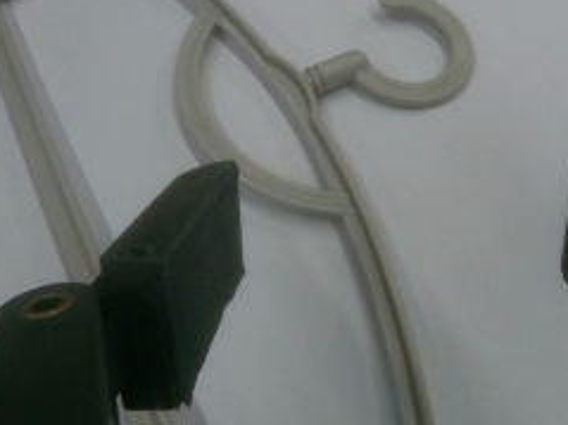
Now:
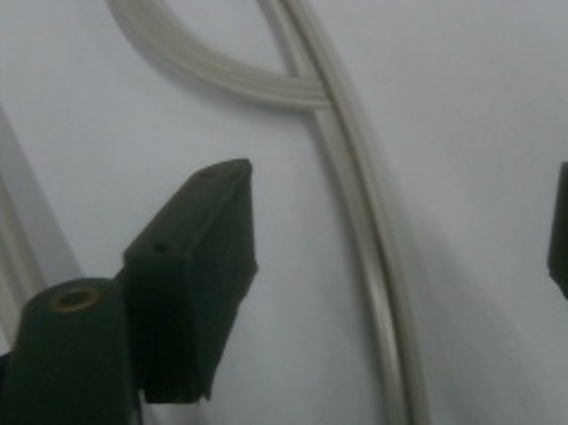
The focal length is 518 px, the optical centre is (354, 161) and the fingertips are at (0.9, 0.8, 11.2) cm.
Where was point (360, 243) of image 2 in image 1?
[380, 318]
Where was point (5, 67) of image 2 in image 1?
[104, 177]
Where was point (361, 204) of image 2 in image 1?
[380, 285]
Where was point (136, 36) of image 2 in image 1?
[204, 156]
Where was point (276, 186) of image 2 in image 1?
[314, 273]
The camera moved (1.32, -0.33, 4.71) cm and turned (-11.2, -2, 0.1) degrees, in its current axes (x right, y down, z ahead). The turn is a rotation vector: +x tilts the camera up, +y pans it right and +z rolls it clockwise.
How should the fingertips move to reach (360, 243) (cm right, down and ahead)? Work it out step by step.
Same point in image 1: (380, 318)
Lens distortion: small
Corrected for the turn = (380, 318) rotated by (11.2, 2, -0.1) degrees = (397, 213)
Shift in x = 397 − 360 = 37 px
Pixels from centre = 397 − 354 = 43 px
Depth = (focal length × move right − pixels from centre × move ahead) ÷ shift = (518 × 1.32 − 43 × 4.71) ÷ 37 = (683.76 − 202.53) ÷ 37 = 481.23 ÷ 37 = 13.0 cm
Right of the camera = (x − centre x) × depth ÷ focal length = (360 − 354) × 13.0 ÷ 518 = 0.2 cm
Down from the camera = (y − centre y) × depth ÷ focal length = (243 − 161) × 13.0 ÷ 518 = 2.1 cm
From the fingertips = (right, down, depth) − fingertips = (0.2, 2.1, 13.0) − (0.9, 0.8, 11.2) = (-0.7, 1.3, 1.8) cm
Between the fingers? maybe
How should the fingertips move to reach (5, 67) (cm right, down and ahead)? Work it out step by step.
Same point in image 1: (104, 177)
Lens distortion: small
Corrected for the turn = (104, 177) rotated by (11.2, 2, -0.1) degrees = (123, 76)
Shift in x = 123 − 5 = 118 px
Pixels from centre = 123 − 354 = -231 px
Depth = (focal length × move right − pixels from centre × move ahead) ÷ shift = (518 × 1.32 − (-231) × 4.71) ÷ 118 = (683.76 − (-1088.01)) ÷ 118 = 1771.77 ÷ 118 = 15.0 cm
Right of the camera = (x − centre x) × depth ÷ focal length = (5 − 354) × 15.0 ÷ 518 = -10.1 cm
Down from the camera = (y − centre y) × depth ÷ focal length = (67 − 161) × 15.0 ÷ 518 = -2.7 cm
From the fingertips = (right, down, depth) − fingertips = (-10.1, -2.7, 15.0) − (0.9, 0.8, 11.2) = (-11.0, -3.5, 3.8) cm
Between the fingers? no
